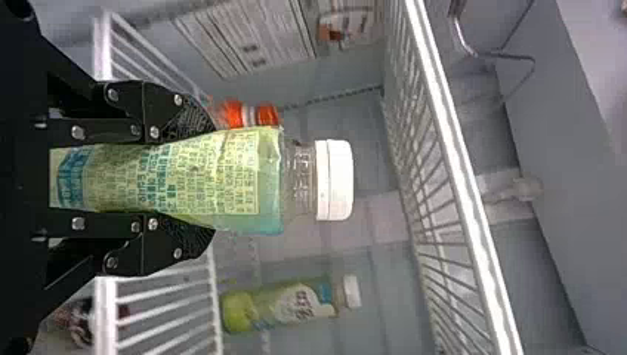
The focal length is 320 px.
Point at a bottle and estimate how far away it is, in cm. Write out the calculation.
Position in the image: (299, 301)
Endpoints: (223, 315), (358, 290)
Apparent span = √((358 − 223)² + (315 − 290)²) = 137 px
Real span ≈ 17.2 cm
Distance from the camera = focal length × real span ÷ apparent span = 320 × 17.2 ÷ 137 = 40.2 cm
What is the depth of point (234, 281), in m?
0.57
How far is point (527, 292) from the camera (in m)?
0.50
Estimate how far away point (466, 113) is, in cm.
55.9
